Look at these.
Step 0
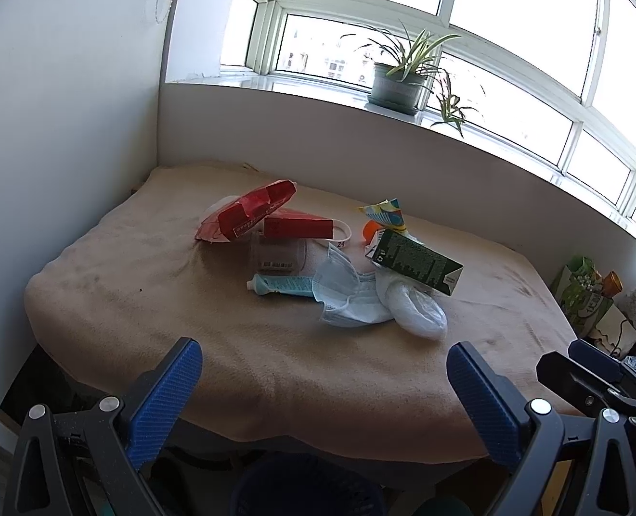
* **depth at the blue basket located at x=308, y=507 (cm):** 44.5
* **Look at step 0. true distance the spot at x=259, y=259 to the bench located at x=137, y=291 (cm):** 14.5
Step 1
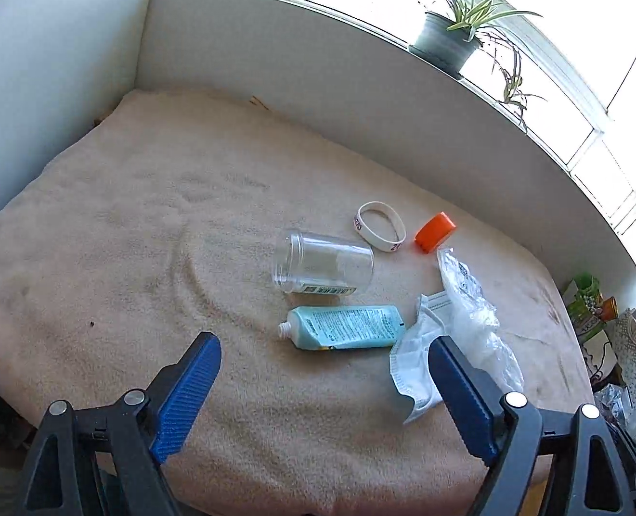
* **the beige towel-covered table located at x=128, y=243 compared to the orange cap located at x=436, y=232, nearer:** beige towel-covered table
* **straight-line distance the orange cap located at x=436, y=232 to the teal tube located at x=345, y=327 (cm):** 16.4
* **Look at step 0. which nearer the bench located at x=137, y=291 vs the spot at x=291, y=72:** bench located at x=137, y=291
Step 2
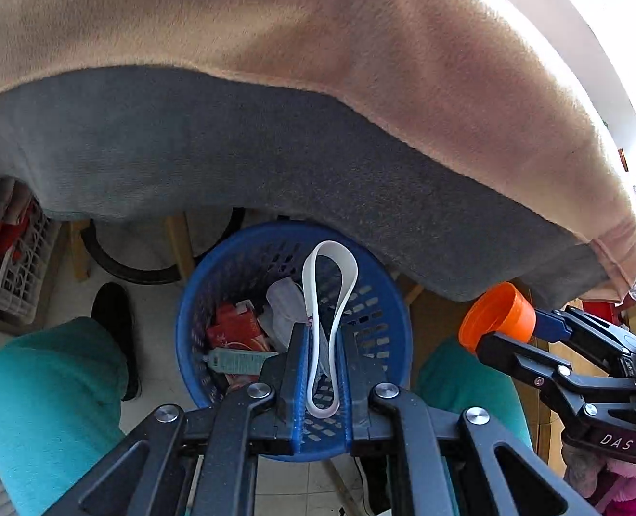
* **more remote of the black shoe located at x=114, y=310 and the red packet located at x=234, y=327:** black shoe
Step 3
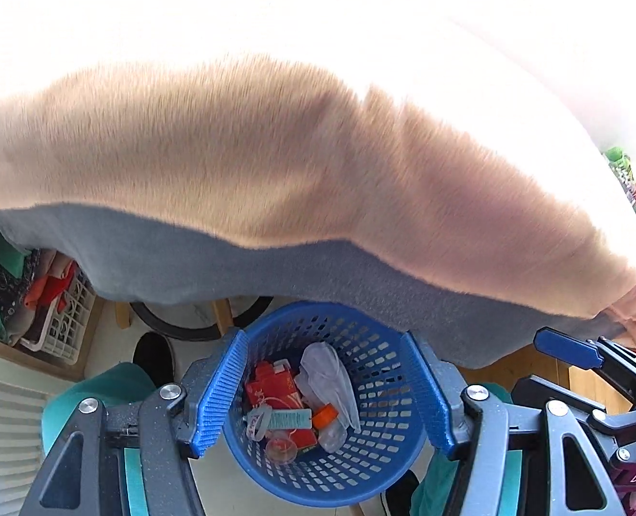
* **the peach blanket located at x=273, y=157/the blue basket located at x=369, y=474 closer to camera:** peach blanket
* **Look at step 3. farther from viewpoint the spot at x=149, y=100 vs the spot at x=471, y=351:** spot at x=471, y=351
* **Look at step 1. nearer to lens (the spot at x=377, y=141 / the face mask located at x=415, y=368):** face mask located at x=415, y=368
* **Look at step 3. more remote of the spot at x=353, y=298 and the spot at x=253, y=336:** spot at x=253, y=336
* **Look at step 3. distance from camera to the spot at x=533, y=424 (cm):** 5.6
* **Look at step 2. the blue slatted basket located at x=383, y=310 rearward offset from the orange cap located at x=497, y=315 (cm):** 21.1
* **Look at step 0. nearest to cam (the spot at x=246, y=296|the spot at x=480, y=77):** spot at x=246, y=296
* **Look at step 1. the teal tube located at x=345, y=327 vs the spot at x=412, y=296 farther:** spot at x=412, y=296
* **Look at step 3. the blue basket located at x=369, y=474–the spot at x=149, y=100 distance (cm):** 40.6
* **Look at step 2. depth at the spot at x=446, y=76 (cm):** 9.9
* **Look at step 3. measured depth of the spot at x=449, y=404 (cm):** 6.5
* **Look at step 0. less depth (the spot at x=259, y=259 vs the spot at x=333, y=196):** spot at x=259, y=259
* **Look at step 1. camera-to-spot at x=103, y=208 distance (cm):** 20.2
